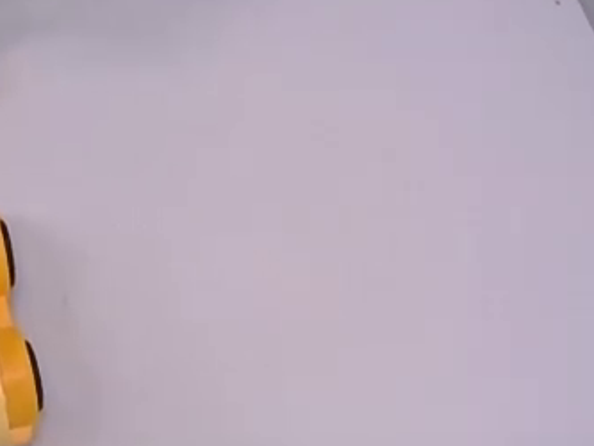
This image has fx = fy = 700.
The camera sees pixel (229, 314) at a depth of 0.298 metres.
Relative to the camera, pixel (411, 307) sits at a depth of 0.341 metres.
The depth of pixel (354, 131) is 0.370 metres.
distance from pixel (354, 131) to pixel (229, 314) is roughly 0.126 metres
